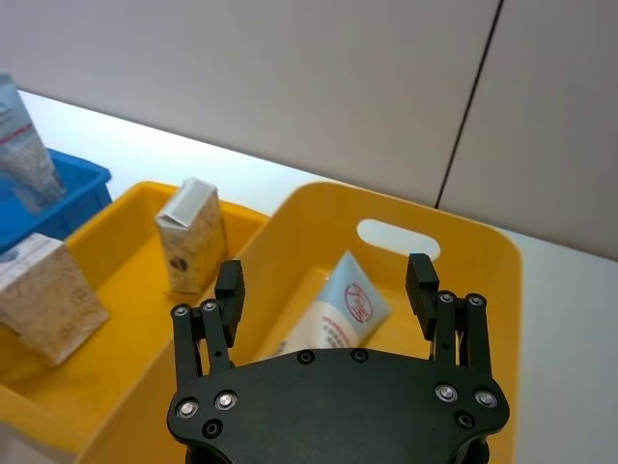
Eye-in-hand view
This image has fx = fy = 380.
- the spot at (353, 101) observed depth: 0.475 metres
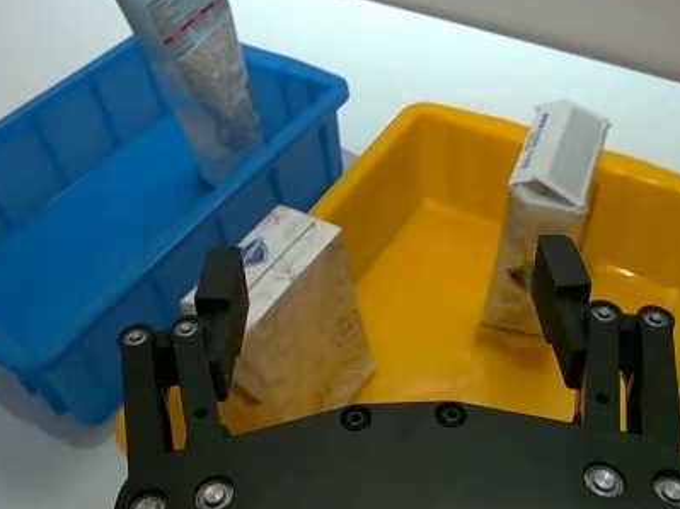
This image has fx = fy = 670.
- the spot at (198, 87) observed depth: 0.376 metres
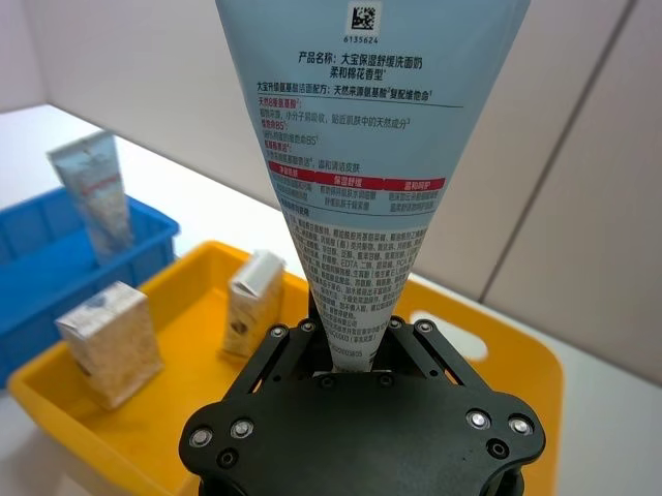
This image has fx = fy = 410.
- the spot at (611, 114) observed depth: 0.383 metres
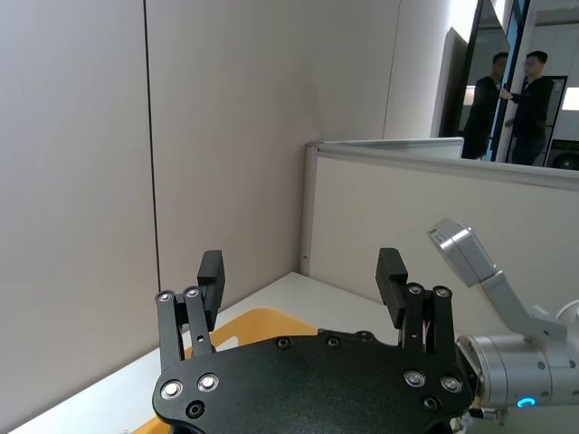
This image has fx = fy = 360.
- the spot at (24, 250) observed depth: 0.434 metres
